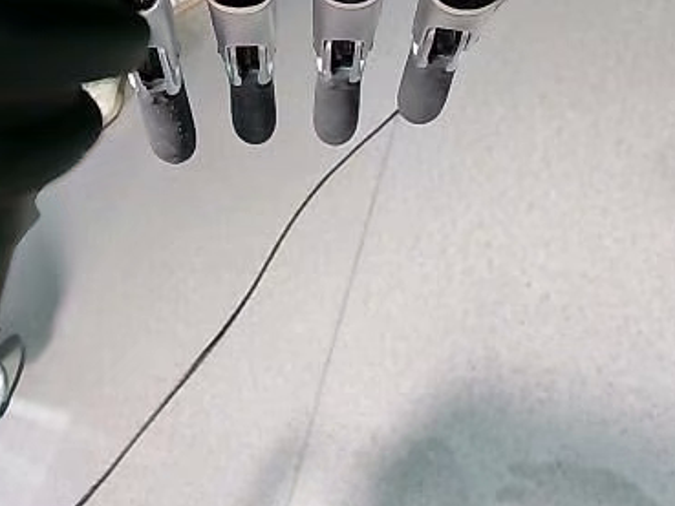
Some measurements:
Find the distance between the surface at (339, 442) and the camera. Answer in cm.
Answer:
58.8
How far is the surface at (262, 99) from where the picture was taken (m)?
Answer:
0.184
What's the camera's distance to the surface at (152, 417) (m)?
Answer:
0.732
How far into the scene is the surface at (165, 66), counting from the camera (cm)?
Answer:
14.1
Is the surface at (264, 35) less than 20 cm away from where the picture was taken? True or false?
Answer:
True.
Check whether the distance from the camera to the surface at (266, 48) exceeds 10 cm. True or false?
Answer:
True.
